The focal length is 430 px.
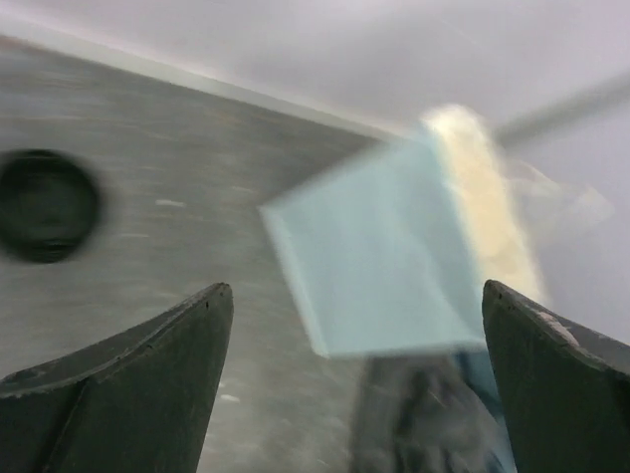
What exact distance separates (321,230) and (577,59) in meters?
0.486

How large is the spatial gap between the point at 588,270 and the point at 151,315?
0.738 metres

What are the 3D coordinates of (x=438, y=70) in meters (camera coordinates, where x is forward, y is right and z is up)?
(0.612, 0.180, 0.243)

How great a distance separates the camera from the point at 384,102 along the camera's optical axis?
2.251ft

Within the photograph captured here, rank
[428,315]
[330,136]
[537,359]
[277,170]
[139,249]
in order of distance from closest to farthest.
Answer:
[537,359] < [428,315] < [139,249] < [277,170] < [330,136]

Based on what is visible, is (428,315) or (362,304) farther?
(362,304)

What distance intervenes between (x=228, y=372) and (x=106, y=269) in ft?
0.549

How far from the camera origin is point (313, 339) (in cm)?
57.1

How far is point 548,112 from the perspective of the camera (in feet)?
2.564

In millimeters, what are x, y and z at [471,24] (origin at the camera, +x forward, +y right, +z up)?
(521, 196, 267)

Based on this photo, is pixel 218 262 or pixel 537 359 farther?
pixel 218 262

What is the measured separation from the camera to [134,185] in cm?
47.7

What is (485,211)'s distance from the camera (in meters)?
0.408

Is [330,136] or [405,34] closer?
[405,34]

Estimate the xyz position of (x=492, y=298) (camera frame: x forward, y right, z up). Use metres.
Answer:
(0.131, 0.056, -0.020)

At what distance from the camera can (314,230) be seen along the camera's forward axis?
1.702ft

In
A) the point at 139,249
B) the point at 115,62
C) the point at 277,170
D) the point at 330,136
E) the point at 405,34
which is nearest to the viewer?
the point at 139,249

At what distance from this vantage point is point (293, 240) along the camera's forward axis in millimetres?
555

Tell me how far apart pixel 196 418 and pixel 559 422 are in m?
0.090

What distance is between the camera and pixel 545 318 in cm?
10.1

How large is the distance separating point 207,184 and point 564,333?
1.587 ft

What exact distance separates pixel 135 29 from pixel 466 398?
0.659m

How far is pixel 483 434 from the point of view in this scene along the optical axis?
597 mm
